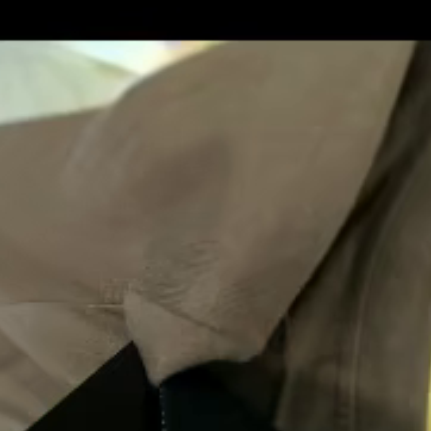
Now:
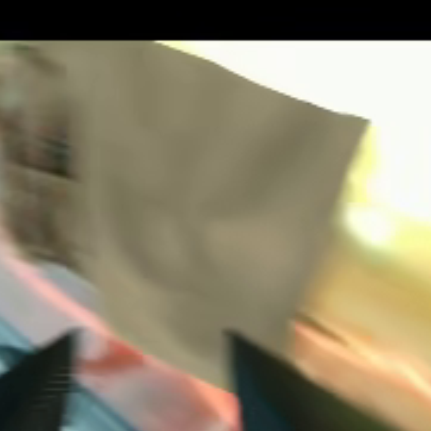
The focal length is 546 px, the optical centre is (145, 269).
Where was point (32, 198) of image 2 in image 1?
out of view
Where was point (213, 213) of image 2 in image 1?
out of view
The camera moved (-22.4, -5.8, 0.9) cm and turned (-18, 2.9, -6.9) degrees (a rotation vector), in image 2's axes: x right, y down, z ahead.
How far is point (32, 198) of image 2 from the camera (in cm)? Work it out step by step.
Match in image 1: out of view, so can't triangulate
Estimated depth ~ 47.6 cm
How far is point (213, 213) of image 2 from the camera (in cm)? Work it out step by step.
Match in image 1: out of view, so can't triangulate
Estimated depth ~ 35.0 cm
